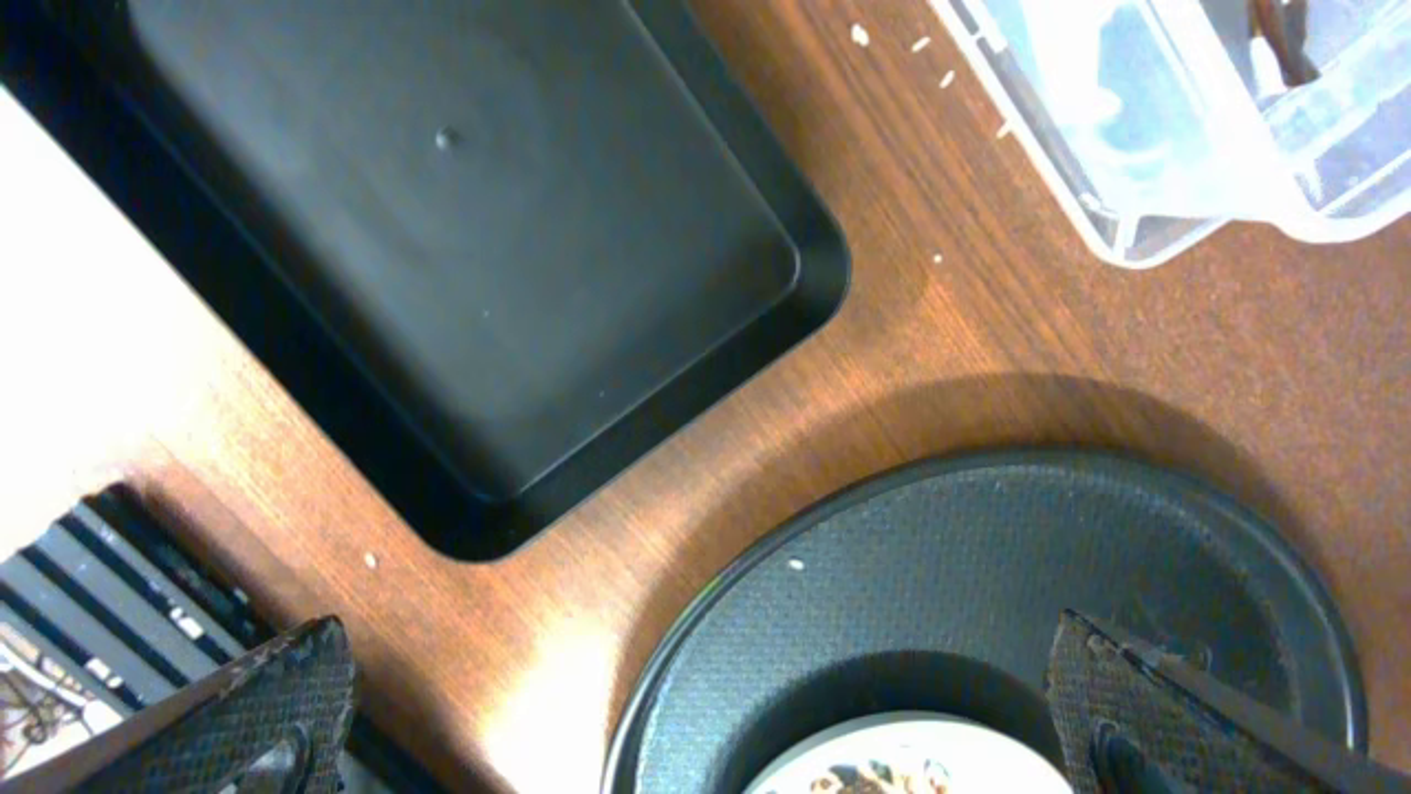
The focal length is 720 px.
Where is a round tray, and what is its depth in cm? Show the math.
Pixel: (878, 614)
Edges: (667, 635), (1323, 591)
Size in the image = sqrt((1323 - 667)**2 + (635 - 591)**2) = 657 px
True size ~ 30.5 cm
Depth = focal length * true size / size in the image = 720 * 30.5 / 657 = 33.4 cm
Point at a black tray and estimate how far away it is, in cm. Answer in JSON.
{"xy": [472, 197], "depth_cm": 27.8}
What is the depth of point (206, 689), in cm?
7.1
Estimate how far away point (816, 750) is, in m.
0.320
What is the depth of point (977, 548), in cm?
32.4
